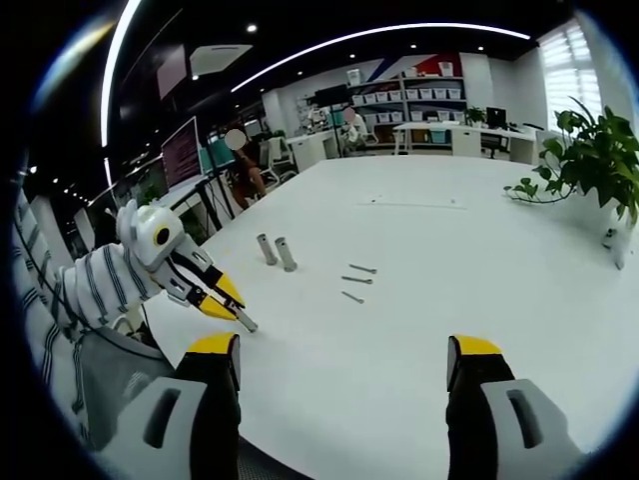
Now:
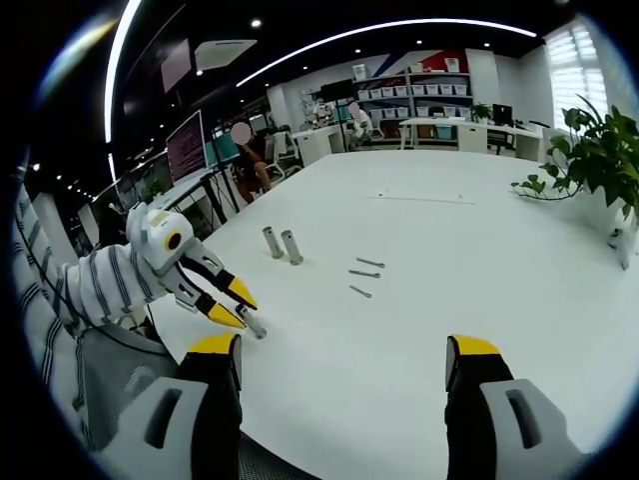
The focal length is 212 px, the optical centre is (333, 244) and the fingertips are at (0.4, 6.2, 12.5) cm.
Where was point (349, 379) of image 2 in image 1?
[344, 382]
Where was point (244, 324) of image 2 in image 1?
[237, 318]
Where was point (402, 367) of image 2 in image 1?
[397, 371]
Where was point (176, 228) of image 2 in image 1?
[164, 223]
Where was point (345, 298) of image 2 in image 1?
[339, 304]
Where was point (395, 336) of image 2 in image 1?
[389, 340]
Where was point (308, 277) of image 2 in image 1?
[301, 283]
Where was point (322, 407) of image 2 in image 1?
[319, 409]
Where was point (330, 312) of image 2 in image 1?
[324, 317]
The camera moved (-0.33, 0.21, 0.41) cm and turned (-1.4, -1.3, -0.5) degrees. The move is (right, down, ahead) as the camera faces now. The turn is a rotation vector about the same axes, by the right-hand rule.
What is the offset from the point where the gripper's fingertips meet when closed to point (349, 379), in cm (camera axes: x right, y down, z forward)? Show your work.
Match in image 1: (344, 382)
Lens distortion: too large to triangulate
Depth ≈ 19.9 cm
Right of the camera ≈ 1.8 cm
Down from the camera ≈ 14.9 cm
Offset = (right, down, depth) − fingertips = (1.8, 14.9, 19.9) − (0.4, 6.2, 12.5) = (1.4, 8.7, 7.4) cm
Between the fingers? no
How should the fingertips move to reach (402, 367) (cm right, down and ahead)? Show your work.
Match in image 1: (397, 371)
Lens distortion: too large to triangulate
Depth ≈ 19.6 cm
Right of the camera ≈ 7.6 cm
Down from the camera ≈ 13.6 cm
Offset = (right, down, depth) − fingertips = (7.6, 13.6, 19.6) − (0.4, 6.2, 12.5) = (7.2, 7.4, 7.1) cm
Between the fingers? no
